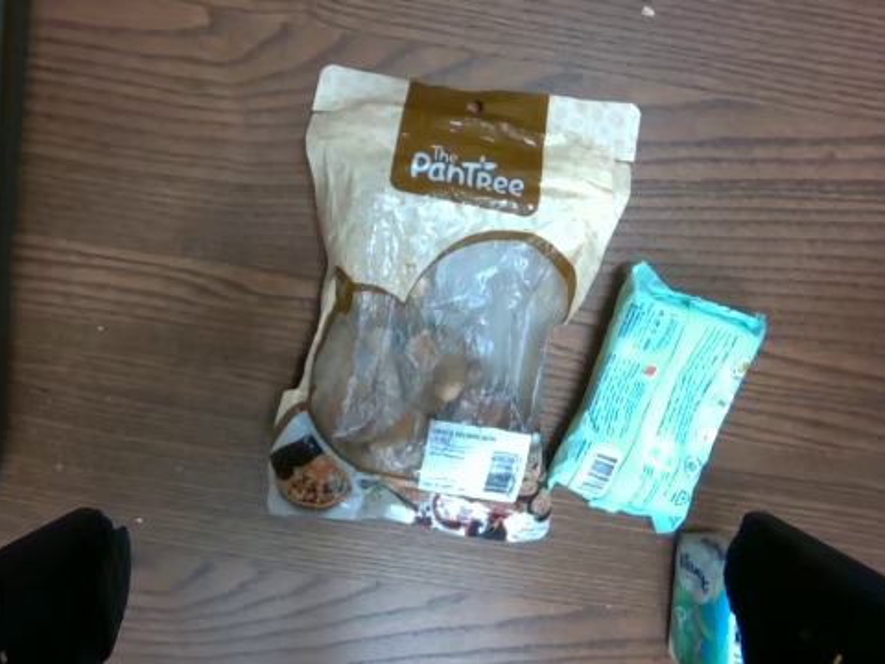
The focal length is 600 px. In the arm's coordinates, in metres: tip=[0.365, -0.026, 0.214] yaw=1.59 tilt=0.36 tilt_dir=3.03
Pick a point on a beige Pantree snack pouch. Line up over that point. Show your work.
Beige Pantree snack pouch: at (472, 181)
Where the gripper would land: (387, 362)
Gap right in the picture ≈ 0.040 m
Gap up in the picture ≈ 0.085 m
Picture right, in the arm's axes = (cos(yaw), sin(yaw)) = (cos(1.59), sin(1.59)) = (-0.019, 1.000)
Picture up, in the arm's axes = (-sin(yaw), cos(yaw)) = (-1.000, -0.019)
Move = gap right · picture right + gap up · picture up = 0.040 · (-0.019, 1.000) + 0.085 · (-1.000, -0.019) = (-0.086, 0.038) m
New position = tip + move = (0.365, -0.026) + (-0.086, 0.038) = (0.279, 0.012) m
Distance to move = √((-0.086)² + 0.038²) = 0.094 m
Lined up already (within 0.02 m)? 0.094 ≥ 0.02, so no
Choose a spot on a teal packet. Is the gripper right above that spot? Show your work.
Teal packet: at (683, 342)
Where the gripper would land: (387, 362)
Gap right in the picture ≈ 0.145 m
Gap up in the picture ≈ 0.010 m
Picture right, in the arm's axes = (cos(yaw), sin(yaw)) = (cos(1.59), sin(1.59)) = (-0.019, 1.000)
Picture up, in the arm's axes = (-sin(yaw), cos(yaw)) = (-1.000, -0.019)
Move = gap right · picture right + gap up · picture up = 0.145 · (-0.019, 1.000) + 0.010 · (-1.000, -0.019) = (-0.013, 0.145) m
New position = tip + move = (0.365, -0.026) + (-0.013, 0.145) = (0.352, 0.119) m
Distance to move = √((-0.013)² + 0.145²) = 0.146 m
Lined up (within 0.02 m)? 0.146 ≥ 0.02, so no
